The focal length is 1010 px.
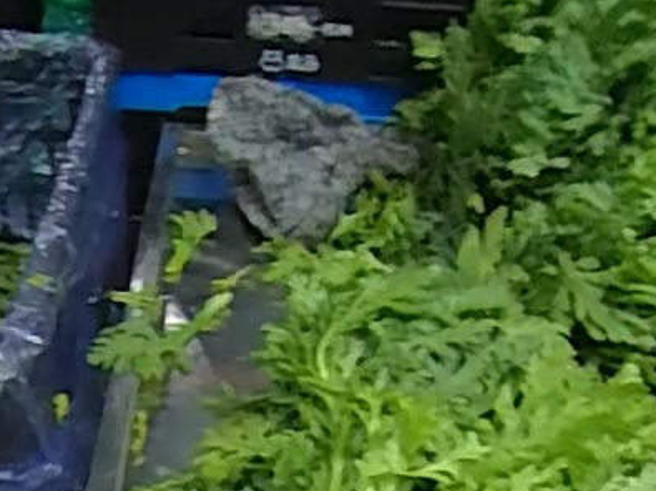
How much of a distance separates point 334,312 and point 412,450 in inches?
4.19

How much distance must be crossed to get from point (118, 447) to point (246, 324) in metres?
0.16

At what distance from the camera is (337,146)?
87.1cm

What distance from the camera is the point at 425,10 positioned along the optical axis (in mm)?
955

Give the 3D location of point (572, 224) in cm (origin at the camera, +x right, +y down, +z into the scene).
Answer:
(15.3, -1.3, 63.4)

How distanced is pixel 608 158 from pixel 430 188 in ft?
0.51

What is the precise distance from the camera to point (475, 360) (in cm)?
52.3

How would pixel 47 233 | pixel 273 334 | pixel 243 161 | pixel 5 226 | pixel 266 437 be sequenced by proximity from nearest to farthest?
pixel 266 437, pixel 273 334, pixel 47 233, pixel 243 161, pixel 5 226

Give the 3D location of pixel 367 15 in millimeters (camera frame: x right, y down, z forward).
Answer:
(38, -221, 971)

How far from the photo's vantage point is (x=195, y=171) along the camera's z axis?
98.6 cm

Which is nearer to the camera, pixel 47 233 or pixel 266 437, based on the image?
pixel 266 437

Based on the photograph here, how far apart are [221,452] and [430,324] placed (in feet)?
0.43

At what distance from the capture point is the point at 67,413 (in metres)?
0.65

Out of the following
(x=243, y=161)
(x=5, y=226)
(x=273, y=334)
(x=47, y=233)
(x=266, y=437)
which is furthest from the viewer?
(x=5, y=226)

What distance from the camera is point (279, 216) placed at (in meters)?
0.85

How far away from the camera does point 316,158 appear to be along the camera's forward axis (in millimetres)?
873

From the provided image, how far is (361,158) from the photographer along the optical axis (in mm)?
874

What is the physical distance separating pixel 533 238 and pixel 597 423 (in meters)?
0.21

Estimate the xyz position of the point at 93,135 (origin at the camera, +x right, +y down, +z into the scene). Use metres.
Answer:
(-0.186, -0.088, 0.801)

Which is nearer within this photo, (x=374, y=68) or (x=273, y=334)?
(x=273, y=334)

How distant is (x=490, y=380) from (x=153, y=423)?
252 mm

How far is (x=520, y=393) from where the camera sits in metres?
0.49

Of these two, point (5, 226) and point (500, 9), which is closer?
point (500, 9)
